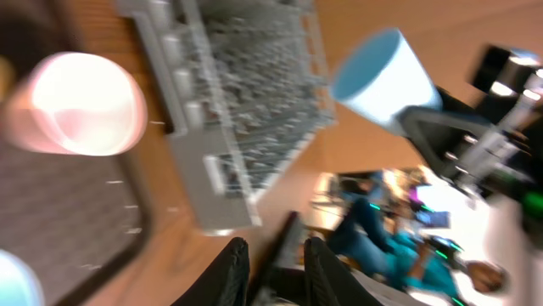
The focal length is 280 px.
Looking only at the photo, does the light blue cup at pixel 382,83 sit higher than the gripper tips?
Yes.
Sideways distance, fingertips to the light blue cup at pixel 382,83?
That's 0.086 meters to the right.
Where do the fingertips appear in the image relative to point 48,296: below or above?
In the image, the fingertips are above point 48,296.
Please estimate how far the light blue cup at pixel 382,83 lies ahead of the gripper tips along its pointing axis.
0.147 meters more.
